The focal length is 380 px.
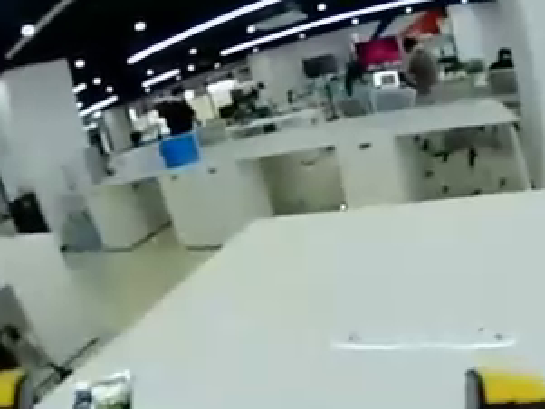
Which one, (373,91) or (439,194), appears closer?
(439,194)

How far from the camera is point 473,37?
16.121 feet

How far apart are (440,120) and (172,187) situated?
2.186 m

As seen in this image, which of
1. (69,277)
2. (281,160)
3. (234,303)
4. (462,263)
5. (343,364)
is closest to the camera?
(343,364)

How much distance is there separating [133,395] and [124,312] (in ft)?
7.012

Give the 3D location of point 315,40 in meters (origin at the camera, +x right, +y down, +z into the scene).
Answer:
(0.736, -2.677, 5.783)

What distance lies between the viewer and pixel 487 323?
48.5 cm

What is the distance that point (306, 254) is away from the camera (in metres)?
0.901

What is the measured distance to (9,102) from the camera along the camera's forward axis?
147.88 inches

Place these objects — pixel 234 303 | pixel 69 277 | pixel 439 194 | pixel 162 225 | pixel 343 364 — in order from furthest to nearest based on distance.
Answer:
pixel 162 225, pixel 439 194, pixel 69 277, pixel 234 303, pixel 343 364

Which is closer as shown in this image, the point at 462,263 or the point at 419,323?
the point at 419,323

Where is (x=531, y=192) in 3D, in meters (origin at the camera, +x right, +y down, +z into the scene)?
(0.705, -0.034, 0.858)

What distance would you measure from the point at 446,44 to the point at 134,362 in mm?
6115

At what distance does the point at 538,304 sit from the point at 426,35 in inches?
233.55

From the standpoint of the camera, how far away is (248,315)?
2.315 feet

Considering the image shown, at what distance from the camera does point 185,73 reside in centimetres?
545.6

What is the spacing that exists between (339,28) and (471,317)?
19.689ft

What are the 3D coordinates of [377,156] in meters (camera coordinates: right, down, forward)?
(0.661, -0.301, 2.314)

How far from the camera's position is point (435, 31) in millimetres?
5178

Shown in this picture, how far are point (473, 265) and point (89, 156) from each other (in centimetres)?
411.1

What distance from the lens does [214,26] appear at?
5131 millimetres

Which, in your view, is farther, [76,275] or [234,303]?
[76,275]

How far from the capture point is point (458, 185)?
3180 mm
